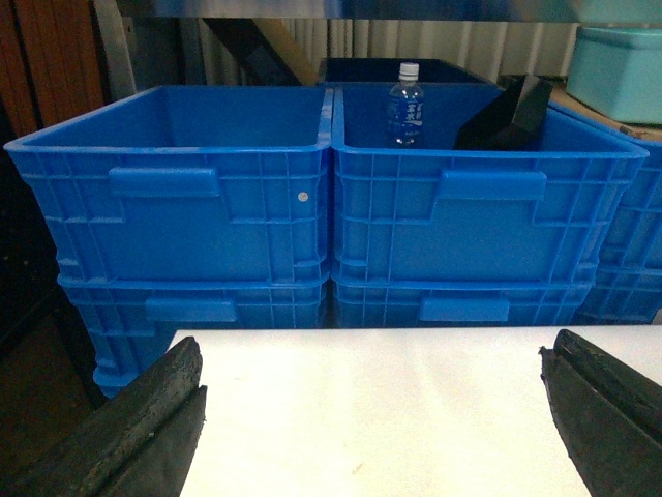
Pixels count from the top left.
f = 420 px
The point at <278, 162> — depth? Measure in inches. About 15.6 in from the camera.
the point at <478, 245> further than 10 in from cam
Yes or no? Yes
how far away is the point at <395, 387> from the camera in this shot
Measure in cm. Looks like 41.5 cm.
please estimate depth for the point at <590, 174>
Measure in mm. That's 413 mm.
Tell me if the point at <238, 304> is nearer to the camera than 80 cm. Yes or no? Yes
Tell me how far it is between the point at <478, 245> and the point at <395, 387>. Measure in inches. Around 6.9 in.
